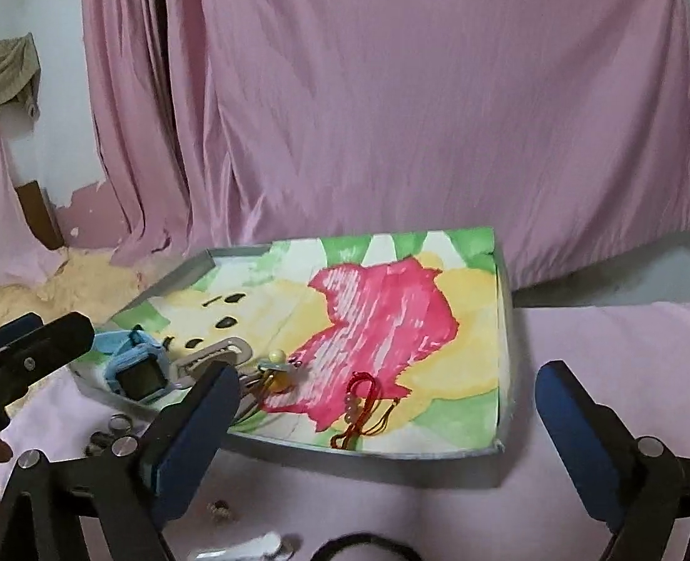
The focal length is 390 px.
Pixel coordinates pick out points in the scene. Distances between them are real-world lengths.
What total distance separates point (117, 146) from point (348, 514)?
1.836 meters

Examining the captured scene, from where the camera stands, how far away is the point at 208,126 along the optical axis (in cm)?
102.8

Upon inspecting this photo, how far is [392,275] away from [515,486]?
0.232 m

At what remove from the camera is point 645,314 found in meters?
0.245

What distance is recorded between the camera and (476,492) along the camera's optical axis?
16.5cm

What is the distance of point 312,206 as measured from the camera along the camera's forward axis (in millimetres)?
1028

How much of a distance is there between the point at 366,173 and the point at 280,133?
0.879ft

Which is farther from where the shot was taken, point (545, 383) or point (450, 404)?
point (450, 404)

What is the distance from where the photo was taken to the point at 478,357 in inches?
9.94

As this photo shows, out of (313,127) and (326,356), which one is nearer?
(326,356)

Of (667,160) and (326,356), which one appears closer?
(326,356)

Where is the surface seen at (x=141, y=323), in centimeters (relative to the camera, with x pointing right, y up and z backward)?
(-21.4, -4.7, -36.0)

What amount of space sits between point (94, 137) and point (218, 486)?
1.896 m

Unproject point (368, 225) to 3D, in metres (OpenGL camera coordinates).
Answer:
(0.064, 0.150, -1.038)

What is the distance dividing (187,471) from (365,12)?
1.069 meters

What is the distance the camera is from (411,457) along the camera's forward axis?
15.7cm

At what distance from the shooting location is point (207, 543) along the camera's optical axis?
159 millimetres

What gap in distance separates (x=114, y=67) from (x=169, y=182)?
0.628m

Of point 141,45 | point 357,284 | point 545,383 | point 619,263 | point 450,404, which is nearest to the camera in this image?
point 545,383

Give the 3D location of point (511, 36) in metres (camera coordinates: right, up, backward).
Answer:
(0.402, 0.608, -0.750)

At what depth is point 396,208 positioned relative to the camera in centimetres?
101.5

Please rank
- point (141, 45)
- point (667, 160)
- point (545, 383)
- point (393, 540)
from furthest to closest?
point (141, 45)
point (667, 160)
point (393, 540)
point (545, 383)

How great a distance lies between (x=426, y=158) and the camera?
948mm
